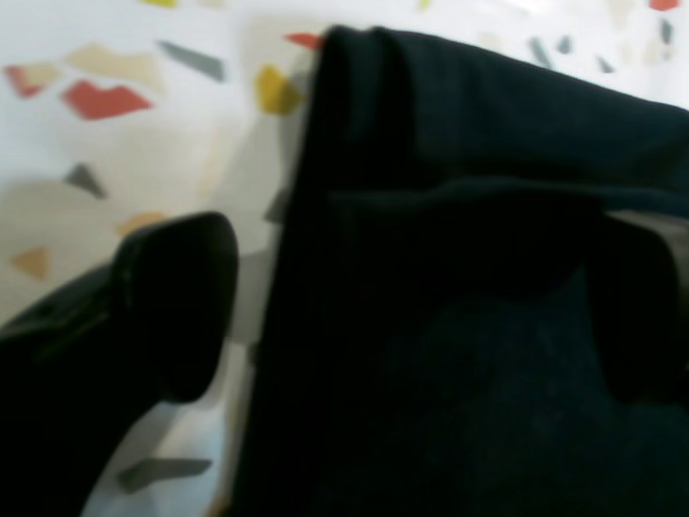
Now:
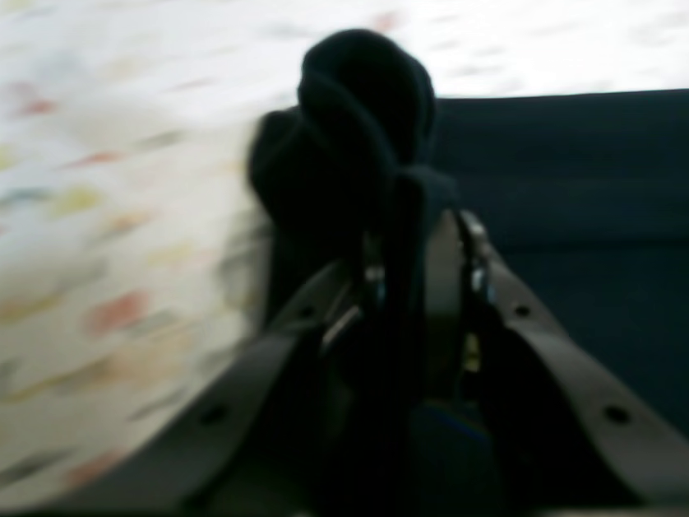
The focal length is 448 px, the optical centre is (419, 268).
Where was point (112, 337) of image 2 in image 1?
hidden
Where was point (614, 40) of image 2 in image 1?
out of view
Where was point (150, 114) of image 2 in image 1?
out of view
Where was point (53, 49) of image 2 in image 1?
out of view
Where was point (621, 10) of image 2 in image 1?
out of view
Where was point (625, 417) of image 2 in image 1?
on the gripper
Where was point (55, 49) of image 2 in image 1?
out of view
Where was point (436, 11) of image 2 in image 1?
out of view
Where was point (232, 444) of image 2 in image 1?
on the gripper
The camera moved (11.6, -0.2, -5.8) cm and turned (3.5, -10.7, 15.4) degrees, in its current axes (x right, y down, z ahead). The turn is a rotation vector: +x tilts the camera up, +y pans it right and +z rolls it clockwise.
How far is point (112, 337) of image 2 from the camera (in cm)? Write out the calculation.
In image 1: hidden, so can't triangulate
Depth ≈ 18.2 cm
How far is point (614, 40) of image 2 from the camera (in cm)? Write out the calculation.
In image 1: out of view, so can't triangulate
Depth ≈ 24.9 cm
